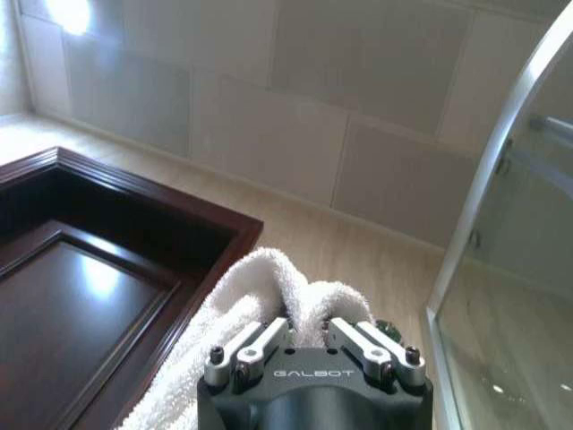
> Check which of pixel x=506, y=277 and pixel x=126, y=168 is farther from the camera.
Looking at pixel x=506, y=277 and pixel x=126, y=168, the one further back is pixel x=126, y=168.
